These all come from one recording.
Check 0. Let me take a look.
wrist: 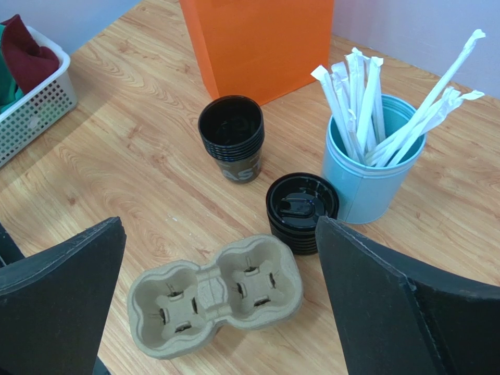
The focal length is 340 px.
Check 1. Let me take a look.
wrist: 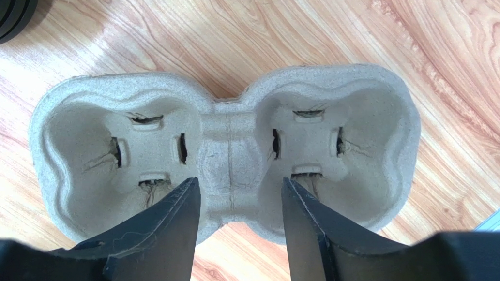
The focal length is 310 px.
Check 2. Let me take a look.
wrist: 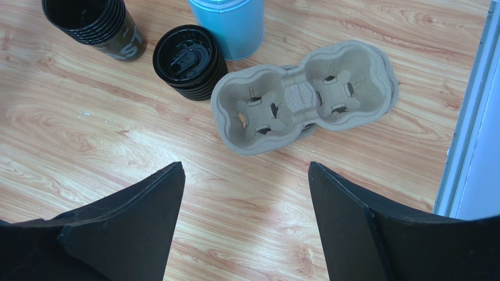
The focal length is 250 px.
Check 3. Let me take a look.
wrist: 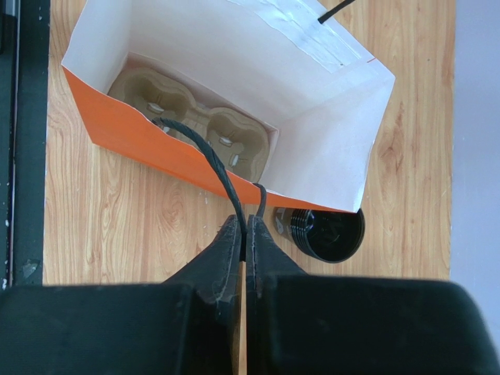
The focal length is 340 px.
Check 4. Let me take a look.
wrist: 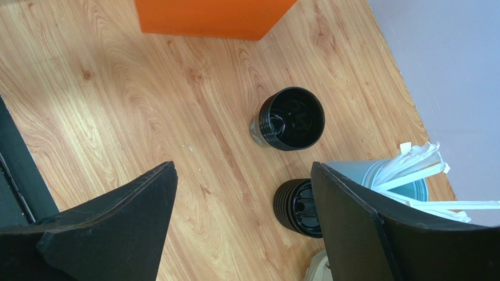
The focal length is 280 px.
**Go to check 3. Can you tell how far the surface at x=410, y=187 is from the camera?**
63 centimeters, roughly.

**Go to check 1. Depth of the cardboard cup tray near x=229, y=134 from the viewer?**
Maybe 17 centimeters.

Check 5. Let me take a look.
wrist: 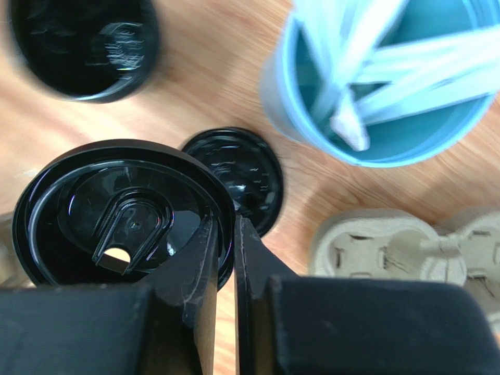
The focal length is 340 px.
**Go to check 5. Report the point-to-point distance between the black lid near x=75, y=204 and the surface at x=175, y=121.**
Looks like 19 centimeters.

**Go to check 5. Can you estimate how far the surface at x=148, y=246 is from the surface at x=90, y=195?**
Estimated: 3 centimeters.

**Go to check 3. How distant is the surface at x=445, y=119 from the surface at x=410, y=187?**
Somewhere around 16 centimeters.

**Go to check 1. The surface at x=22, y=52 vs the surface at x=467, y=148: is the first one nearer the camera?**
Yes

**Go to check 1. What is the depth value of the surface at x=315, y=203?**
Depth: 11 centimeters.

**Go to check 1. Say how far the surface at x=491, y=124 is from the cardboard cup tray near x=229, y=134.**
They're about 22 centimeters apart.

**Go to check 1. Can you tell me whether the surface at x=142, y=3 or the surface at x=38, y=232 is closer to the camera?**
I'd say the surface at x=142, y=3.

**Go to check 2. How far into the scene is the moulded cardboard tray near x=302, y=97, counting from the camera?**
The depth is 30 centimeters.

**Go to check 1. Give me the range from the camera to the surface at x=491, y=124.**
The depth is 26 centimeters.

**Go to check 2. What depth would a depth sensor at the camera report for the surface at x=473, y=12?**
Around 42 centimeters.

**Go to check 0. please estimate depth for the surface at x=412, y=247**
48 centimeters or so.

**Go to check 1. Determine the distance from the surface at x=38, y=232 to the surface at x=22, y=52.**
My estimate is 14 centimeters.

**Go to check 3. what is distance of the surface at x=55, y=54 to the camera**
The surface at x=55, y=54 sits about 42 centimeters away.

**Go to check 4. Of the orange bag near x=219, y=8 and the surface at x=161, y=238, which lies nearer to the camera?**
The surface at x=161, y=238 is in front.

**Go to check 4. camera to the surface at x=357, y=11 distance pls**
It's about 61 centimeters away.

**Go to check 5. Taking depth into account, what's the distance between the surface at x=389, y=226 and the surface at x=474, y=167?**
The distance is about 13 centimeters.

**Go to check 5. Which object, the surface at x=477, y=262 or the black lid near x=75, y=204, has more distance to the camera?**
The more distant is the surface at x=477, y=262.

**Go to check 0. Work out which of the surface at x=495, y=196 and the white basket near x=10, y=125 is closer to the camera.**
The surface at x=495, y=196 is in front.

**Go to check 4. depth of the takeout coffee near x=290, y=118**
I'd estimate 47 centimeters.

